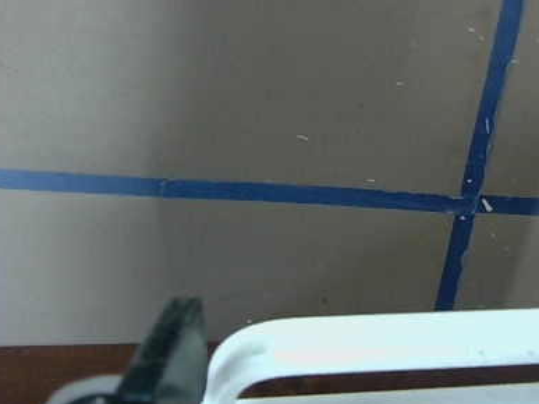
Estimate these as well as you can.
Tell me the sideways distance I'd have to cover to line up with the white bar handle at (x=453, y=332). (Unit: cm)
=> right by 1.5 centimeters
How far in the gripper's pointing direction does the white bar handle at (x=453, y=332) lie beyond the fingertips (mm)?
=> about 7 millimeters
